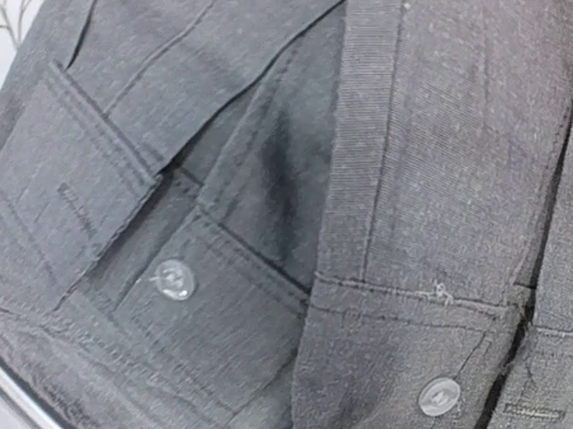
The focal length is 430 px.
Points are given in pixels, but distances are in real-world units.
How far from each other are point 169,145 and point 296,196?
34 millimetres

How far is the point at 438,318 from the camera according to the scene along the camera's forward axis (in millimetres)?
102

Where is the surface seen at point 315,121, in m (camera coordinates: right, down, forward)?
(0.007, -0.022, 0.103)

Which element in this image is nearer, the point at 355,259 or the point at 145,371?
the point at 355,259

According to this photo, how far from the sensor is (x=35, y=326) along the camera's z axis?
0.133 metres

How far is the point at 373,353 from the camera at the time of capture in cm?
10.4

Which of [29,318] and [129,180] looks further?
[29,318]

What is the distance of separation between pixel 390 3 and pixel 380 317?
0.076 metres

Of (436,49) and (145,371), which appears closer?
(436,49)

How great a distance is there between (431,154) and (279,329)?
0.058 meters

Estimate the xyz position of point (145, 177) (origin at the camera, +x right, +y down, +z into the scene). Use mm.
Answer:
(-36, -9, 106)

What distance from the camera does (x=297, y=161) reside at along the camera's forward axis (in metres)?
0.104

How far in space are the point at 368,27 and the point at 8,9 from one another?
0.413 feet

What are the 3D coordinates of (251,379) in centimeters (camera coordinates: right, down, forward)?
(-1.0, 4.7, 11.6)

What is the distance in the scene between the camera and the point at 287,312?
0.109m

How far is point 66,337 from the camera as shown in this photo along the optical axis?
0.430 ft

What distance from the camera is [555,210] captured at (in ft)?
0.314

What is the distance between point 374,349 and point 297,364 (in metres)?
0.021

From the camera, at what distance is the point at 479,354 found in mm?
103

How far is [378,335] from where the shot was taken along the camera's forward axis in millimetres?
104
